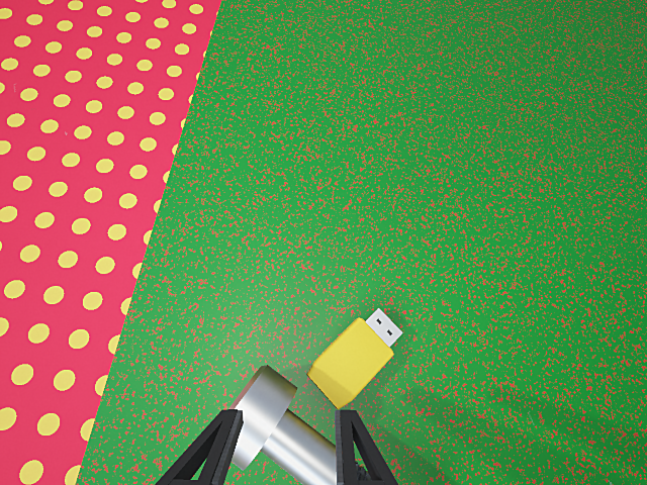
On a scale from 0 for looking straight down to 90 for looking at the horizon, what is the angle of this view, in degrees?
20

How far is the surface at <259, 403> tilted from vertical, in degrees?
71

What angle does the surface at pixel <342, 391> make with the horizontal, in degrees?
4

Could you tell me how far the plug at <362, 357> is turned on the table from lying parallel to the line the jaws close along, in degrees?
44

